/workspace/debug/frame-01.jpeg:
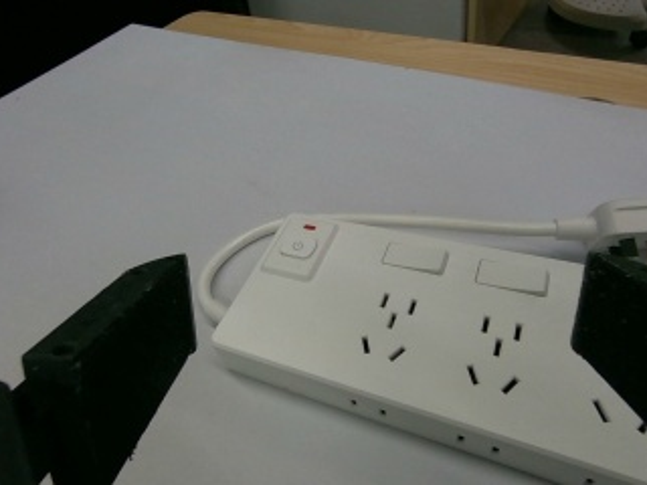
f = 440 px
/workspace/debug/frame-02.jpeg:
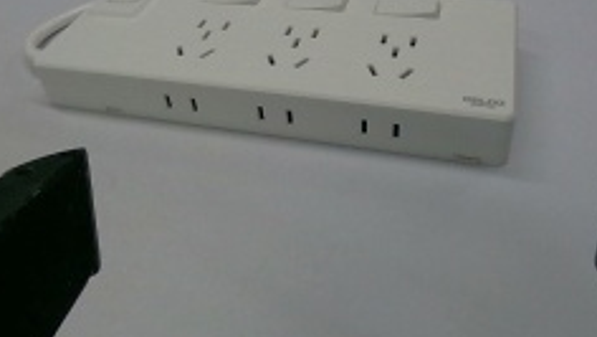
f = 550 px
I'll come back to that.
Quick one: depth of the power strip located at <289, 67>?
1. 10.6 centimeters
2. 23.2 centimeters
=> 2.
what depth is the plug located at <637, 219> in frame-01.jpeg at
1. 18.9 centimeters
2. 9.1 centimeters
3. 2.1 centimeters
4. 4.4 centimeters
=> 1.
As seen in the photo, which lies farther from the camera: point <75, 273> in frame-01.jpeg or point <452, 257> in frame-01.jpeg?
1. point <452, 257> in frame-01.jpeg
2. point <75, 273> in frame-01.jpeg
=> 2.
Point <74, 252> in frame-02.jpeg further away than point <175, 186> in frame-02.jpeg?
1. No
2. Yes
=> 1.
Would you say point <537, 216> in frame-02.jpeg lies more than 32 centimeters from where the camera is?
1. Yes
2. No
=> 2.
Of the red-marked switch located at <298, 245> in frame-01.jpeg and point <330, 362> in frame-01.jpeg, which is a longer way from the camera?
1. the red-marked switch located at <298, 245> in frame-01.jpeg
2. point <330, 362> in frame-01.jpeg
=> 1.
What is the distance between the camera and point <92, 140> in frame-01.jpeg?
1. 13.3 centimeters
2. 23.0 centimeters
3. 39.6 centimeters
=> 3.
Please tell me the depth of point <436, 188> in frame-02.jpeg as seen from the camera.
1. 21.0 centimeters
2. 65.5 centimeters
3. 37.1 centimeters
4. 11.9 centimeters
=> 1.
